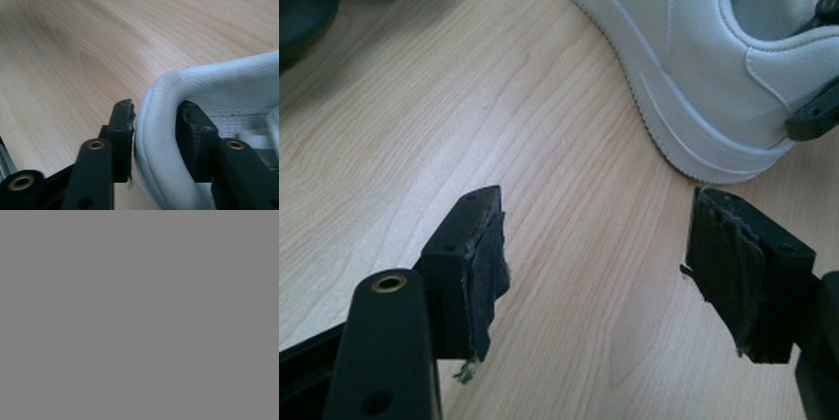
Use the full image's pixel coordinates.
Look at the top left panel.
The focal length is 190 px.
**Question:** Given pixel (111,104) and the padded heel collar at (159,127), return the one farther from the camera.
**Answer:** It's pixel (111,104).

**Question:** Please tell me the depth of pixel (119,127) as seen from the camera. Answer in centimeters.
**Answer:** About 7.8 cm from the camera.

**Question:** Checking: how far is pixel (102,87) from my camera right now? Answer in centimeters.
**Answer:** The depth is 19.9 cm.

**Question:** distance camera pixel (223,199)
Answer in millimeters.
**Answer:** Looks like 63 mm.

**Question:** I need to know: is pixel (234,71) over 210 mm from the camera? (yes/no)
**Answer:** no

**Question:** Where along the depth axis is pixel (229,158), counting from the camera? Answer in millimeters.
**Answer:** 63 mm.

